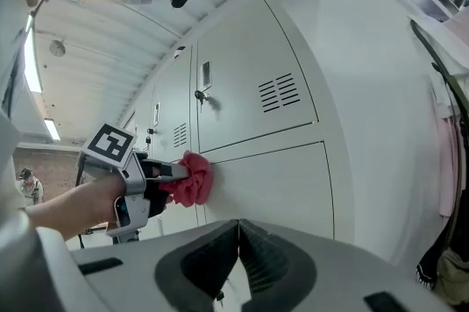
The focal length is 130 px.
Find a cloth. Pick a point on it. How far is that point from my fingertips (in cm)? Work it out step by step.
Where the fingertips would meet: at (230, 218), depth ≈ 10.7 cm
Cloth: at (188, 192), depth ≈ 26.3 cm
Ahead = object depth - fingertip depth = 26.3 - 10.7 = 15.6 cm
Right of the fingertips ≈ -9.9 cm
Down from the fingertips ≈ 2.2 cm
Total distance = √(ahead² + right² + down²) = √(15.6² + (-9.9)² + 2.2²) = 18.6 cm
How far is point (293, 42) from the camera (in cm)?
20.4
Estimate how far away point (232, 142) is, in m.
0.27
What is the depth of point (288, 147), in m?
0.21
